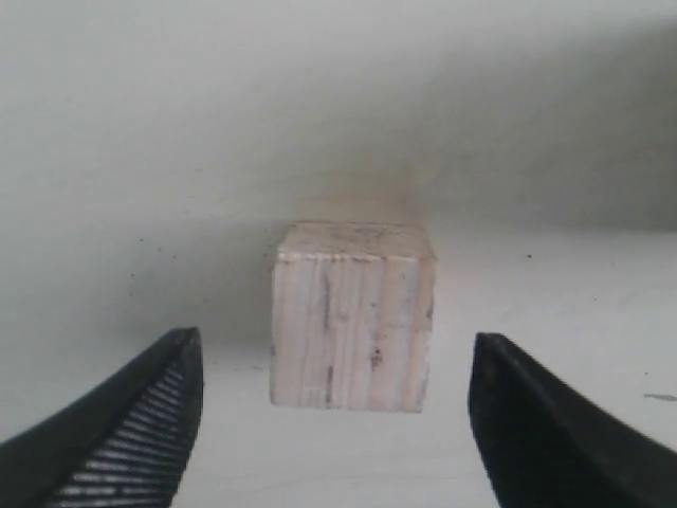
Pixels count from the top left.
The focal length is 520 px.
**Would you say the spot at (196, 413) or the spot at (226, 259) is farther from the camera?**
the spot at (226, 259)

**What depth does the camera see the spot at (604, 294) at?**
0.204 meters

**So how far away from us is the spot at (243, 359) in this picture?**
0.214 meters

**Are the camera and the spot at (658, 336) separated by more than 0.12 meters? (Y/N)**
Y

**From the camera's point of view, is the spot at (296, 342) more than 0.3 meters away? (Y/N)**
N

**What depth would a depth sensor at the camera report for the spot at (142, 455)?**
0.087 meters

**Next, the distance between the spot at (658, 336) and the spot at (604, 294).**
0.028 meters

